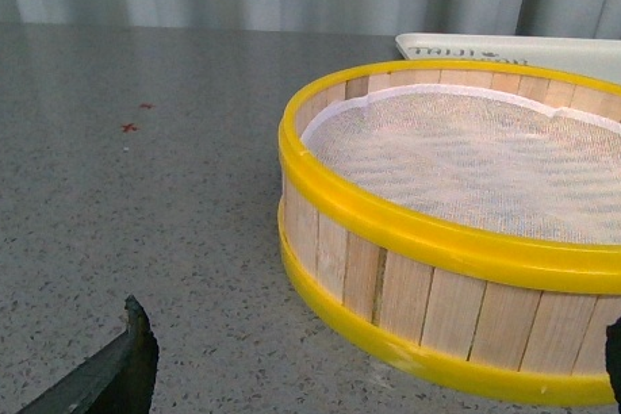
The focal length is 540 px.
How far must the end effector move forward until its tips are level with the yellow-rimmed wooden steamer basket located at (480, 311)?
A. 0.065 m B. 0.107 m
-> A
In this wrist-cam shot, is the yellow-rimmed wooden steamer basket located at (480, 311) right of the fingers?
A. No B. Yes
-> B
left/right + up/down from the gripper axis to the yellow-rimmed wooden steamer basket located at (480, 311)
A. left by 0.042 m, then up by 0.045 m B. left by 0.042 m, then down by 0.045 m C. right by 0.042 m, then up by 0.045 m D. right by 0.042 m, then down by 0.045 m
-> D
